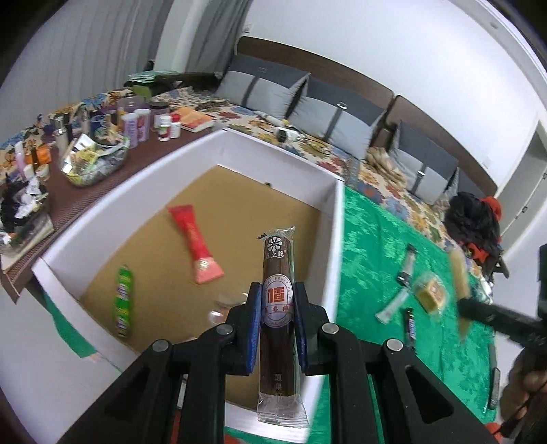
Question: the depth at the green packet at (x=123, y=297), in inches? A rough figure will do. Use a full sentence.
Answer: The distance from the camera to the green packet at (x=123, y=297) is 8 inches.

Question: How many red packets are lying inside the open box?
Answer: One

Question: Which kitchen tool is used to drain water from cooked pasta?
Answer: A colander

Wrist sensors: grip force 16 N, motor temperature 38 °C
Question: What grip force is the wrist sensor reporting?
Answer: The reported grip force is 16 N.

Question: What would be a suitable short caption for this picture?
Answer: Gripper holding a wrapped brown item

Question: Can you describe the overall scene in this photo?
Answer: A black gripper holds a long, brown item in clear wrapping in front of an open box with a few packets inside. Behind it are a floral-covered seat or bed with grey cushions and a green cloth scattered with small items. A brown surface on the left is crowded with bottles and bags.

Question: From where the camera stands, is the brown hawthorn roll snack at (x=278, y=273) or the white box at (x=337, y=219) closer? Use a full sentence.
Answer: Between the brown hawthorn roll snack at (x=278, y=273) and the white box at (x=337, y=219), the lens is nearest to the brown hawthorn roll snack.

